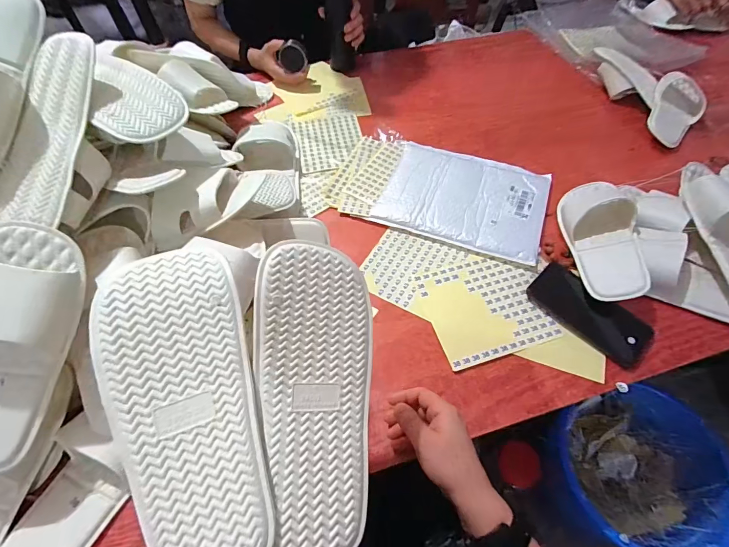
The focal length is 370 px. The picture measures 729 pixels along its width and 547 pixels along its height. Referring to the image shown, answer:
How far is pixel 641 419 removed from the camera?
2.421ft

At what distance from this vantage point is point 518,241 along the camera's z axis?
57.9 cm

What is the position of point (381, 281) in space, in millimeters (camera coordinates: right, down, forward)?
(26, 12, 565)

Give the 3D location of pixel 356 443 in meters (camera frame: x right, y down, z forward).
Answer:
(-0.006, 0.133, 0.291)

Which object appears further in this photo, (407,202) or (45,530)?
(407,202)

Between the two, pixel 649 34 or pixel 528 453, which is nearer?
pixel 528 453

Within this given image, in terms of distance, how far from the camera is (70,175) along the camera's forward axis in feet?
1.363

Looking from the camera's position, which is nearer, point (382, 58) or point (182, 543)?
point (182, 543)

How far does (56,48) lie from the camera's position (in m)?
0.447

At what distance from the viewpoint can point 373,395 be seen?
46.8 cm

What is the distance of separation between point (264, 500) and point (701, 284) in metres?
0.633

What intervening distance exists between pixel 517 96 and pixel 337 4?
43.9 centimetres

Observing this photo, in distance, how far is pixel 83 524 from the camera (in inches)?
15.49

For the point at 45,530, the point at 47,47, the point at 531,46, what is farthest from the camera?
the point at 531,46

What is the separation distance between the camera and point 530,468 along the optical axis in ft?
2.527

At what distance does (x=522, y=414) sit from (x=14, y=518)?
1.827ft

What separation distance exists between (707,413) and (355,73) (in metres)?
1.271

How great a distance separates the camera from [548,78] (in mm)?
847

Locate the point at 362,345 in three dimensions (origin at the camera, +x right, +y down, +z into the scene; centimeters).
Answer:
(-0.1, 6.1, 31.8)

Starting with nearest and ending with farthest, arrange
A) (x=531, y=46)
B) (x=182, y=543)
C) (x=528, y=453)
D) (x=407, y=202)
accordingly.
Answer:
(x=182, y=543) < (x=407, y=202) < (x=528, y=453) < (x=531, y=46)

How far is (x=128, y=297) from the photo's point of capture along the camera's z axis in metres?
0.274

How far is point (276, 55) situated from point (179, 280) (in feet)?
2.369

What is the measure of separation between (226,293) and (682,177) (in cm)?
67.4
